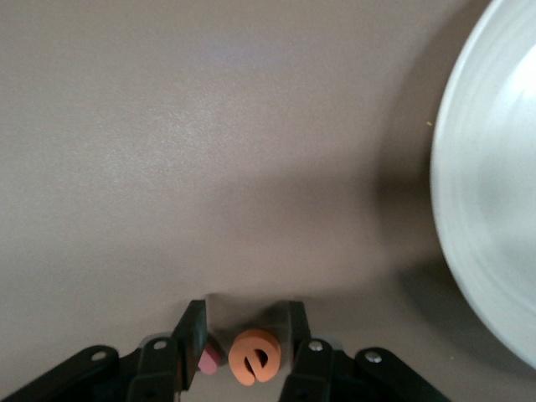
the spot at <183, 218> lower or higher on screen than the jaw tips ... higher
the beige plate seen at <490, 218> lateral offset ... right 4.3 inches
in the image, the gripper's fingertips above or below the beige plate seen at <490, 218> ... below
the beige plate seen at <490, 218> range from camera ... 5.7 inches
